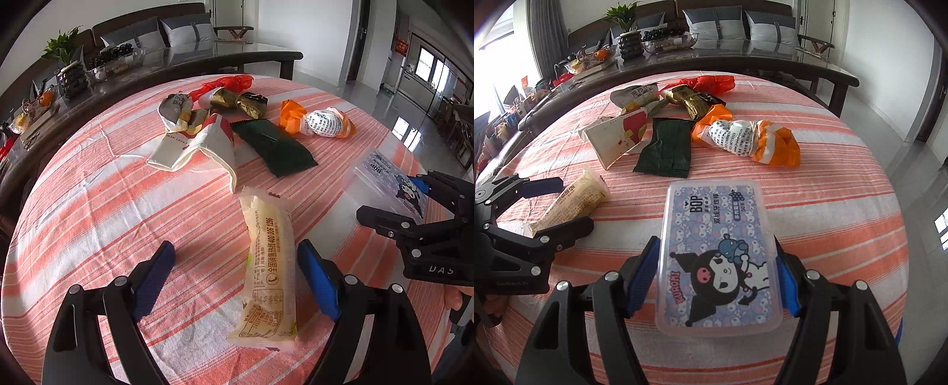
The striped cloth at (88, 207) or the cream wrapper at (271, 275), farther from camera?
The striped cloth lies farther out.
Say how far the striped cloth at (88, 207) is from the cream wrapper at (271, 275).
About 17.5 cm apart.
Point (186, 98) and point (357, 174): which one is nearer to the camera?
Point (357, 174) is closest.
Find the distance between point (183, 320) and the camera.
8.9 cm from the camera.
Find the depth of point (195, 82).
It's roughly 32.7 cm from the lens.
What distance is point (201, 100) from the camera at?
Roughly 21.0 cm.
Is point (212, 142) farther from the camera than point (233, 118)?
No.
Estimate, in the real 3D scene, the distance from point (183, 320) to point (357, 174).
Around 16.8 cm, point to point.
